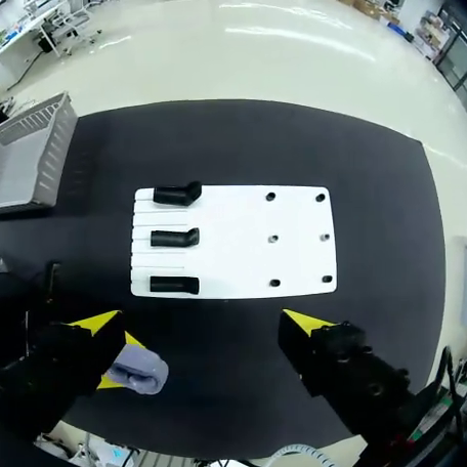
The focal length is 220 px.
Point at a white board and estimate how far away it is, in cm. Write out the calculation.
Pixel: (258, 240)
Endpoints: (232, 187), (234, 298)
Apparent size = √((234 − 232)² + (298 − 187)²) = 111 px
Physical size ≈ 15.6 cm
Depth = focal length × physical size / apparent size = 220 × 15.6 / 111 = 30.9 cm
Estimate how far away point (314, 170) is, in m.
0.31
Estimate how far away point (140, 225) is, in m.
0.30
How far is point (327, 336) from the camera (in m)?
0.08
